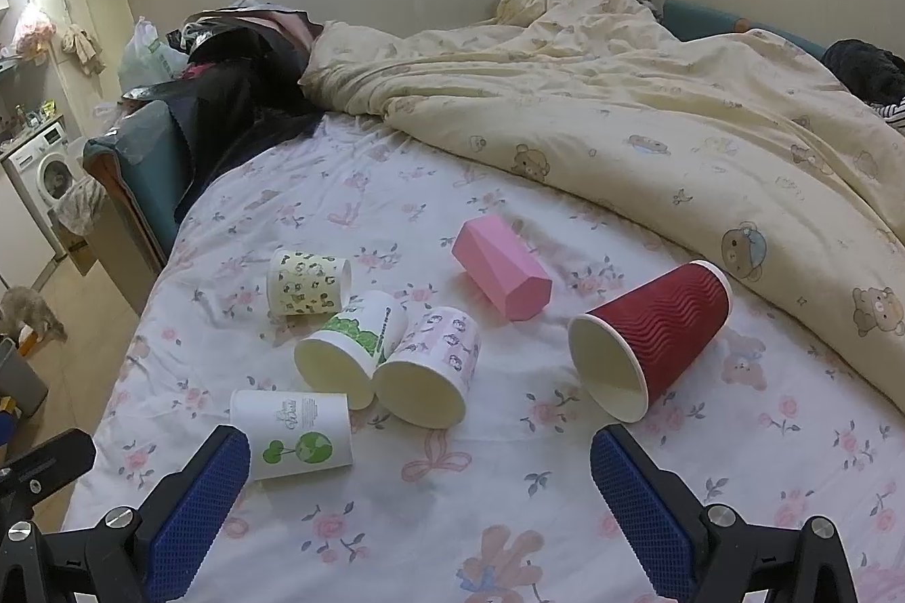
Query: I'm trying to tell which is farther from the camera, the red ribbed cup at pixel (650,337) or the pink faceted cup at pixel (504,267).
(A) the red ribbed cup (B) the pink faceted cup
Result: B
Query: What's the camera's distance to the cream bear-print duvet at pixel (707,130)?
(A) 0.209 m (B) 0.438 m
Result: B
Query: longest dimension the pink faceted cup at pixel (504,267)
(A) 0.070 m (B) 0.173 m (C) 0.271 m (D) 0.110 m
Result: D
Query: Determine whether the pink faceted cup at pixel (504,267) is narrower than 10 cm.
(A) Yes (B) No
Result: A
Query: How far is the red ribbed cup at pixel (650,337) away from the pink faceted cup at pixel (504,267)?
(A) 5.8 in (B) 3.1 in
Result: A
